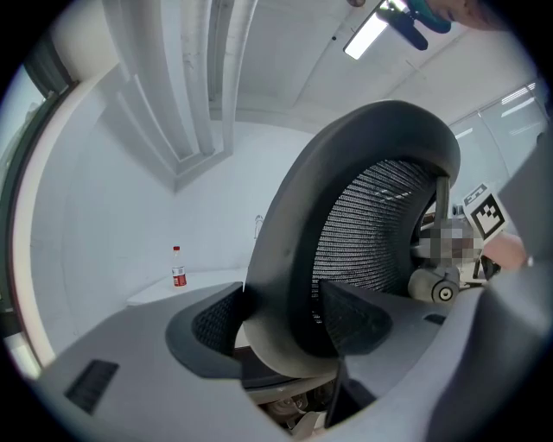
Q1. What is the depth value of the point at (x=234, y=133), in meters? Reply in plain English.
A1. The point at (x=234, y=133) lies at roughly 1.251 meters from the camera.

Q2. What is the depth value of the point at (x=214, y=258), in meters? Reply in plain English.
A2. The point at (x=214, y=258) lies at roughly 1.011 meters from the camera.

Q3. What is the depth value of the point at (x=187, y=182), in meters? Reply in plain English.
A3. The point at (x=187, y=182) lies at roughly 1.031 meters from the camera.

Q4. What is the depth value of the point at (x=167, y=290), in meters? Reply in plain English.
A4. The point at (x=167, y=290) lies at roughly 0.485 meters from the camera.

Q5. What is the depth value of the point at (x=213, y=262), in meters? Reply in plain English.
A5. The point at (x=213, y=262) lies at roughly 1.004 meters from the camera.

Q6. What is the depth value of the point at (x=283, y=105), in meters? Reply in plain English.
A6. The point at (x=283, y=105) lies at roughly 1.713 meters from the camera.

